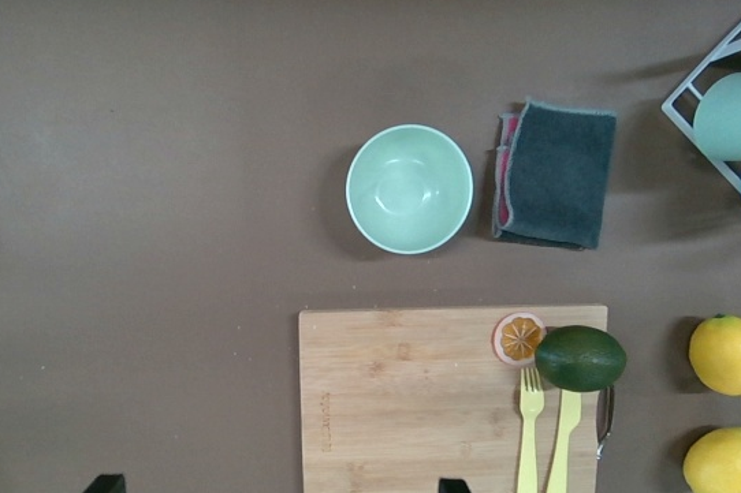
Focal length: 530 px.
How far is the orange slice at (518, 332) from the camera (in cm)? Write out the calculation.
Actual span ≈ 5.6 cm
Edge pixels: (506, 360), (528, 312)
Span in pixels = sqrt((528 - 506)^2 + (360 - 312)^2) = 53 px
Distance from the camera = focal length * actual span / span in pixels = 530 * 5.6 / 53 = 56.0 cm
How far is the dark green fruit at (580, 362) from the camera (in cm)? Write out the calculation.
Actual span ≈ 6.4 cm
Edge pixels: (580, 325), (580, 391)
Span in pixels = 391 - 325 = 66 px
Distance from the camera = focal length * actual span / span in pixels = 530 * 6.4 / 66 = 51.4 cm
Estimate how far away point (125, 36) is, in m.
0.518
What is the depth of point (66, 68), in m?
0.521
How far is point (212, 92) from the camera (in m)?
0.528
